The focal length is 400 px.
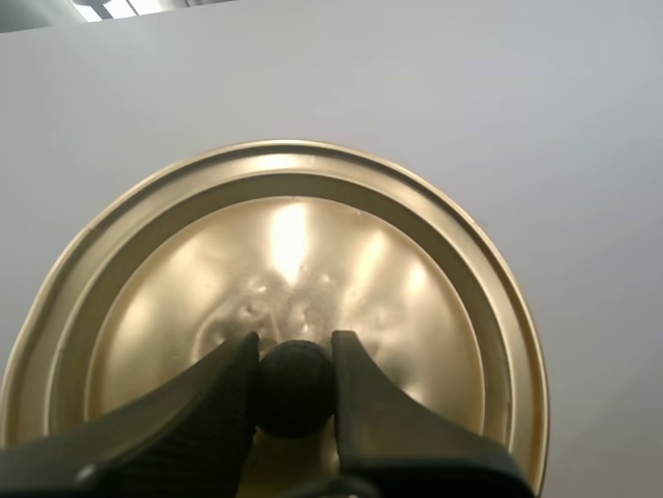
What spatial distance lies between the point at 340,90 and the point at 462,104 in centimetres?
12.2

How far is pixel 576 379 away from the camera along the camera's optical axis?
1.384ft

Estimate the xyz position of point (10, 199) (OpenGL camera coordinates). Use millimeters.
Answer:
(-307, 45, -373)

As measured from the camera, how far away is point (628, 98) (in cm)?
40.8

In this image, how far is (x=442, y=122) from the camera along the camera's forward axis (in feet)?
1.31

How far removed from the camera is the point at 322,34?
394 millimetres

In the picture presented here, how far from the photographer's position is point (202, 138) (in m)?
0.38

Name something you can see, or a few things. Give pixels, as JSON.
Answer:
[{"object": "golden lid", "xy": [281, 300]}]

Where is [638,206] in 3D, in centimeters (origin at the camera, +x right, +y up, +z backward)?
(31.4, 4.3, -41.8)

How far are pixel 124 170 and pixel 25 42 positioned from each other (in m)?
0.16

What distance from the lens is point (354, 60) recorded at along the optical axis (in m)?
0.39

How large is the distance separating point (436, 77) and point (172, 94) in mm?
258

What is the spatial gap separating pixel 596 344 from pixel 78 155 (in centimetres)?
55.4

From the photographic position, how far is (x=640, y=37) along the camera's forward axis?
0.41 metres

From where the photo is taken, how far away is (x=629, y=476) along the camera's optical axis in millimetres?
428
